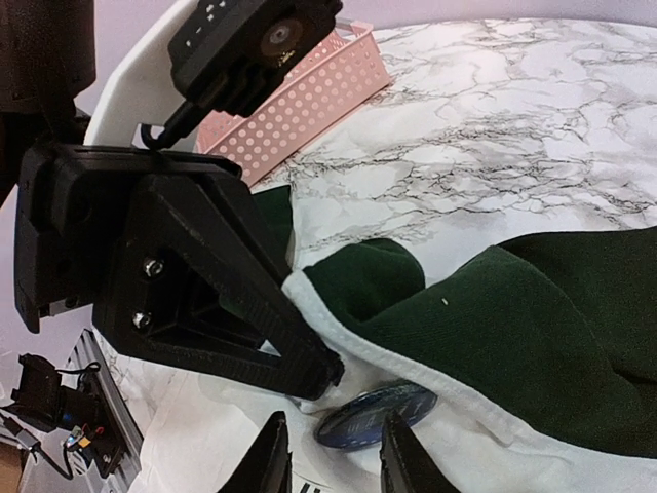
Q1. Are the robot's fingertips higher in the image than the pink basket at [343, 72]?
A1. No.

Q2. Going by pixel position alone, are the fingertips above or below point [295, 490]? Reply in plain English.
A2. In the picture, the fingertips are above point [295, 490].

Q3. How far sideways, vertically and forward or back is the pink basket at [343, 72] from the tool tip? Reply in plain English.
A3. Getting the fingertips onto the pink basket requires moving 17 mm right, 114 mm up and 377 mm forward.

